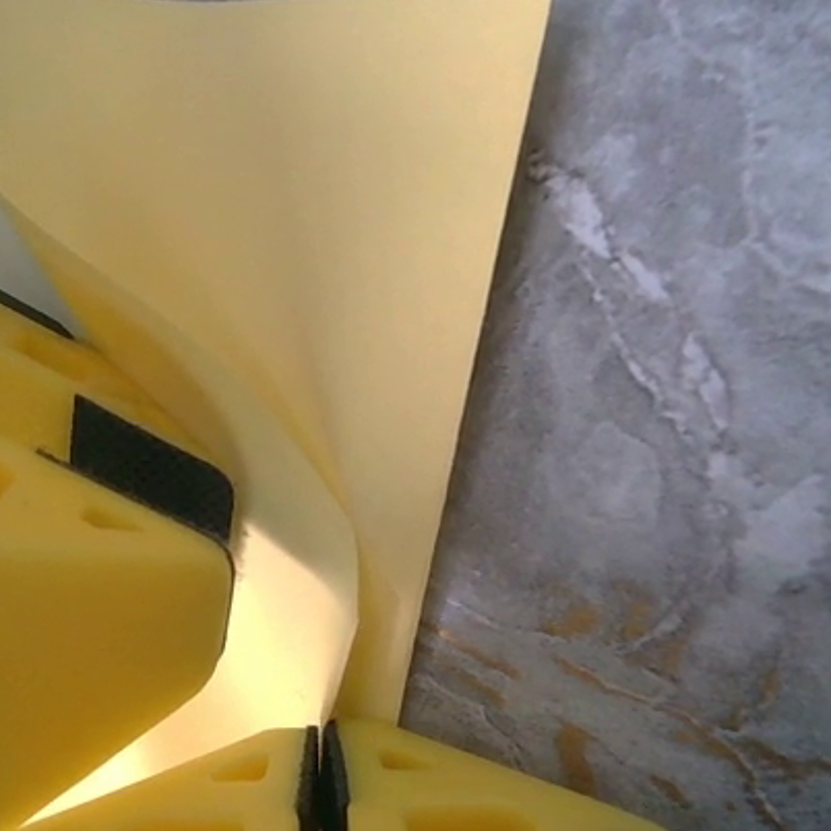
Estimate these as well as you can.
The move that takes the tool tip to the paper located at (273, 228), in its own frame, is 0.006m to the left, 0.056m up and 0.024m forward.
